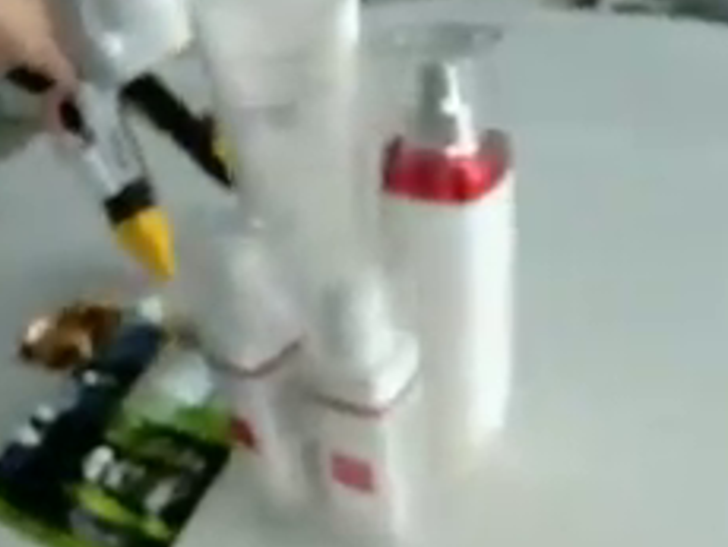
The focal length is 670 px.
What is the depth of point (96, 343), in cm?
36.6
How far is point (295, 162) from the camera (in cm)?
22.5
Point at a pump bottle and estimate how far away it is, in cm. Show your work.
Position in the image: (444, 289)
Endpoints: (387, 259), (514, 259)
Size in pixels = 514 - 387 = 127 px
True size ~ 4.3 cm
Depth = focal length * true size / size in pixels = 670 * 4.3 / 127 = 22.7 cm
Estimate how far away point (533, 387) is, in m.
0.291
